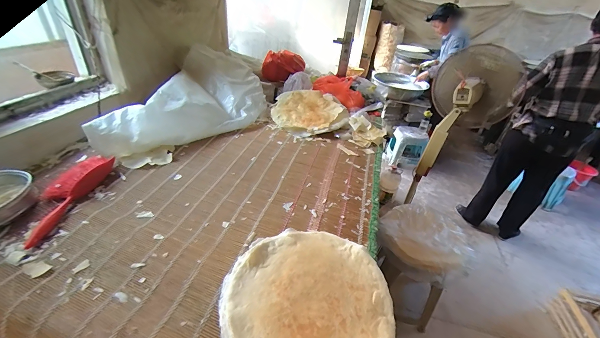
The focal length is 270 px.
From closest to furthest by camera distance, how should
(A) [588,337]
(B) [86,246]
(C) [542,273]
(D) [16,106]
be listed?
(B) [86,246], (D) [16,106], (A) [588,337], (C) [542,273]

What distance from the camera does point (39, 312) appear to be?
562 mm

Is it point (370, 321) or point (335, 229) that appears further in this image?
point (335, 229)

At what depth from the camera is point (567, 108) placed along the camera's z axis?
157.6 cm

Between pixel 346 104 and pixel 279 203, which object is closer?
pixel 279 203

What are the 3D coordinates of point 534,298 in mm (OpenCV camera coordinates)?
(1460, 803, 1675)

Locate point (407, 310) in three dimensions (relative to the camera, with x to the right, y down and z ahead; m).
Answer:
(0.556, 0.731, 1.393)

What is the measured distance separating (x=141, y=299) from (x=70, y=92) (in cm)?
116.4

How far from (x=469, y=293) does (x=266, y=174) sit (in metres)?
1.531

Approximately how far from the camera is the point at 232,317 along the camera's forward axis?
55.4 centimetres

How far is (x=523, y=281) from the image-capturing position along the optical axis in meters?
1.746

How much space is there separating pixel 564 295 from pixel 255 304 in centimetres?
194.1

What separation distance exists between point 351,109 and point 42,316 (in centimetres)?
141.3

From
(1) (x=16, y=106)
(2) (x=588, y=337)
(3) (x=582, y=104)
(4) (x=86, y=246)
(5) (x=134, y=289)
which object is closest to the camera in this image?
(5) (x=134, y=289)

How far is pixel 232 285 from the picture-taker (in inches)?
24.21

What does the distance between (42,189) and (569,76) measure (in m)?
2.547

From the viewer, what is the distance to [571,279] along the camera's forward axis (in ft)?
6.043

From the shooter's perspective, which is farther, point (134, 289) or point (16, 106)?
point (16, 106)

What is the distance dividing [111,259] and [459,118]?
5.757ft

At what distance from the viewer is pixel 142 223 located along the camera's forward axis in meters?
0.807

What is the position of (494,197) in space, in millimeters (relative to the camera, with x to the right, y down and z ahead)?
(1462, 213, 2024)

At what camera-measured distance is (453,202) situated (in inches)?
94.80

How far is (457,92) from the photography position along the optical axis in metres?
1.407
